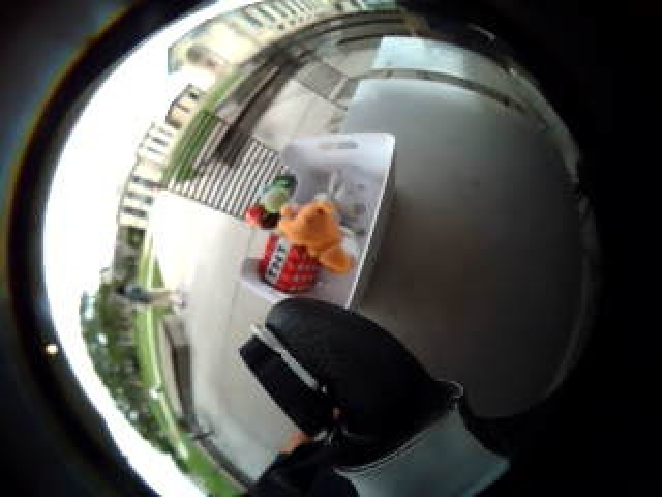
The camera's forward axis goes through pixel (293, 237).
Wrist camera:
Tell me the distance between the camera and pixel 346,278. 36.3 cm
